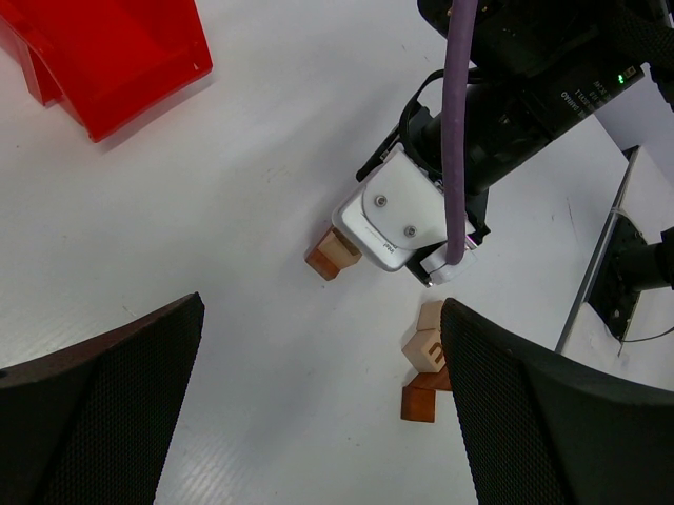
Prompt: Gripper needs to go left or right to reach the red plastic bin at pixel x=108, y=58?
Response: left

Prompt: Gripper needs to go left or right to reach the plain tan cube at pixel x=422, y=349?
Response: right

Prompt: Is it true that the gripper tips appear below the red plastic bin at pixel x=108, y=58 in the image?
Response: yes

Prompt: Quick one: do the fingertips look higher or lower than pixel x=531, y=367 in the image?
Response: higher

